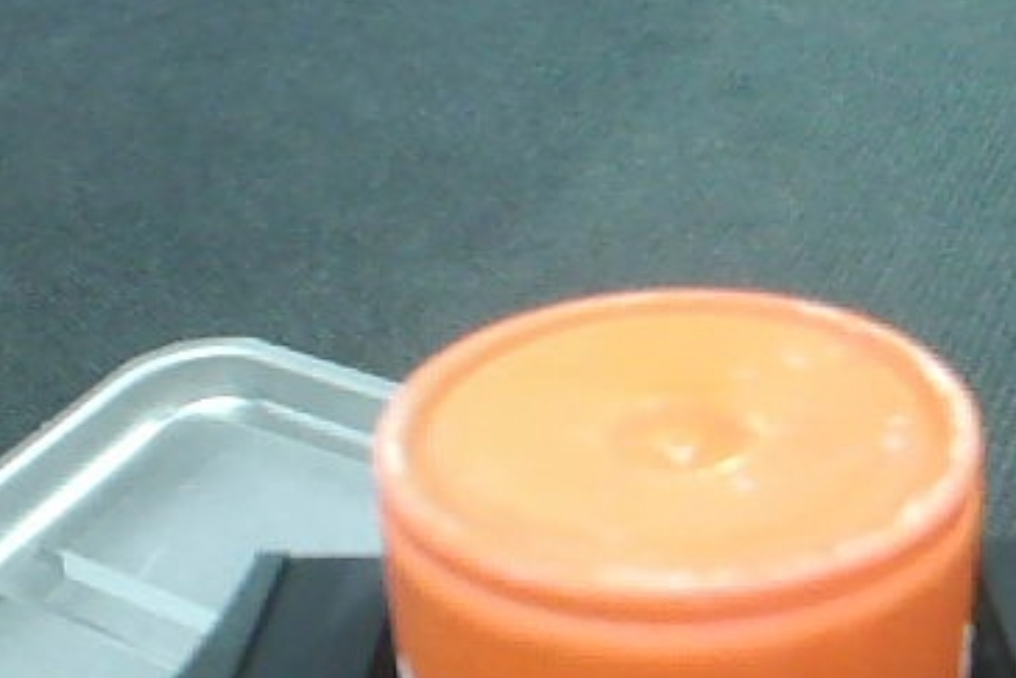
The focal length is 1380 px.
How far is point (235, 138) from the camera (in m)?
0.306
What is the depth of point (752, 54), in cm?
33.9
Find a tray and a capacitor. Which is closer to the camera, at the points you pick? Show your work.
Tray: at (32, 592), depth ≈ 19.2 cm
Capacitor: at (688, 481), depth ≈ 8.6 cm
Compare the depths: 8.6 < 19.2
Closer: capacitor
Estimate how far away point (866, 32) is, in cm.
34.8
